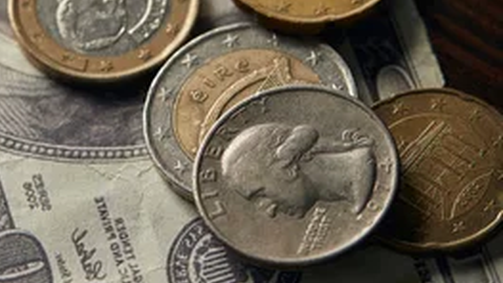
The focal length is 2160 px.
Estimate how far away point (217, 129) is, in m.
0.250
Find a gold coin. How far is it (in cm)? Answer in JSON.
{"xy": [102, 0], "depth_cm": 26.6}
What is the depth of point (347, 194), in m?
0.246
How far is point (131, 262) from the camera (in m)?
0.253
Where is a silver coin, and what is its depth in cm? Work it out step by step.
Pixel: (226, 87)
Edge pixels: (144, 132), (322, 43)
Apparent span = sqrt((322 - 144)^2 + (132 - 43)^2) = 199 px
Actual span ≈ 2.4 cm
Distance = focal length * actual span / apparent span = 2160 * 2.4 / 199 = 26.1 cm
